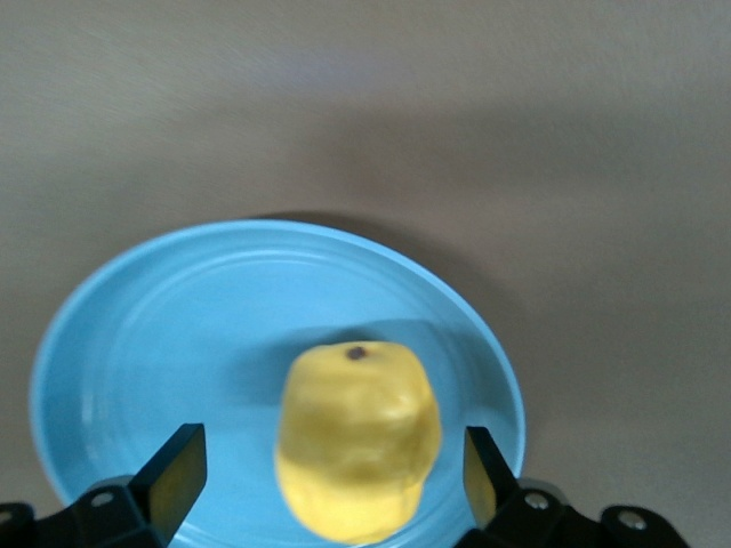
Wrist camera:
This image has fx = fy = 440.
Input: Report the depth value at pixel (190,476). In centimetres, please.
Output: The camera is 13.7 cm from pixel (190,476).
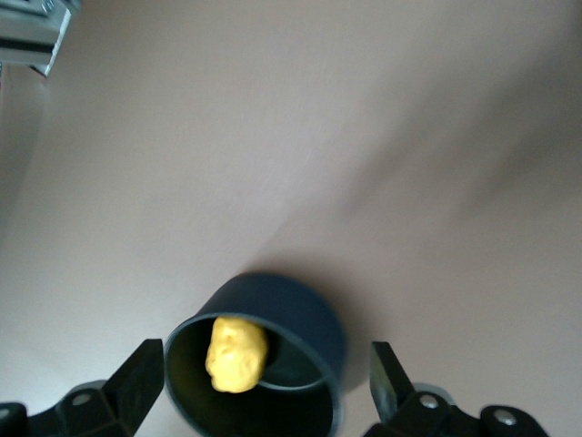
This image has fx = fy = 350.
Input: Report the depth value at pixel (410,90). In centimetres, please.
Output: The camera is 27.1 cm from pixel (410,90).
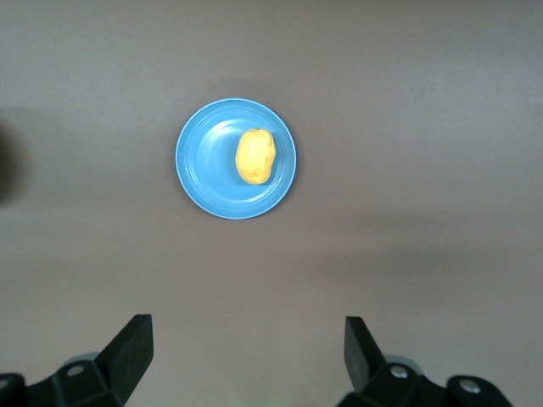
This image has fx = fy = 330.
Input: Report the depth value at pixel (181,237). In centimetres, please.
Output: The camera is 58.5 cm from pixel (181,237).
